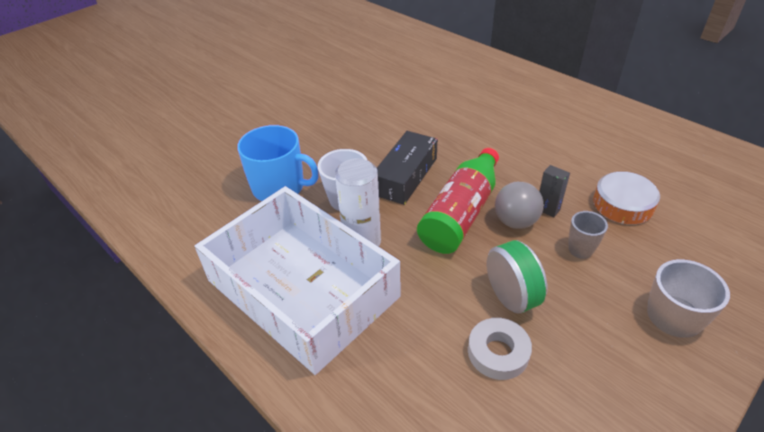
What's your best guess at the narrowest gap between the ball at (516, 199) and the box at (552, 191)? ~0.8 cm
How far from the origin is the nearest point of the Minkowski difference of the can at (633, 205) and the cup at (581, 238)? ~5.5 cm
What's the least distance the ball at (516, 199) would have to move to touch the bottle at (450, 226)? ~1.3 cm
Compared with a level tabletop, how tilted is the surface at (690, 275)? ~85 degrees
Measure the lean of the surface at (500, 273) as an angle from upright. ~0 degrees
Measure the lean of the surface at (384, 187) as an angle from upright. ~0 degrees
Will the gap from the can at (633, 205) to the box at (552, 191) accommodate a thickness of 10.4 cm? no
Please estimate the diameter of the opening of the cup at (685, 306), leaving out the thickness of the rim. ~6.9 cm
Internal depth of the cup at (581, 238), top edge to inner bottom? ~4.8 cm
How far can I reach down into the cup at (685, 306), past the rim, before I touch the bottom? ~5.7 cm
